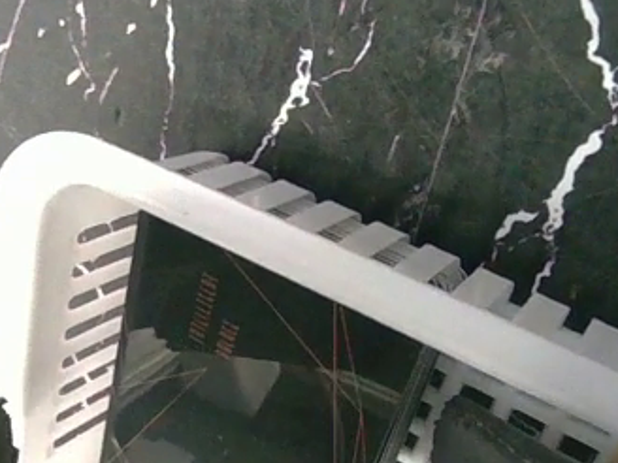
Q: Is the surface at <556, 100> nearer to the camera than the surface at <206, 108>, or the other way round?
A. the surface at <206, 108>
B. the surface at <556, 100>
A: B.
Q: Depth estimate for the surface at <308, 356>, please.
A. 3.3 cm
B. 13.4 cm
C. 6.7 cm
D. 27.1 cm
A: B.
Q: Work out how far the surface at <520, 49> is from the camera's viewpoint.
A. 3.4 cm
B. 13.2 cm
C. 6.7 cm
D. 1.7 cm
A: B.
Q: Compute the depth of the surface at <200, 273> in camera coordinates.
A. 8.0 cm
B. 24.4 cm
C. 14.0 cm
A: C.
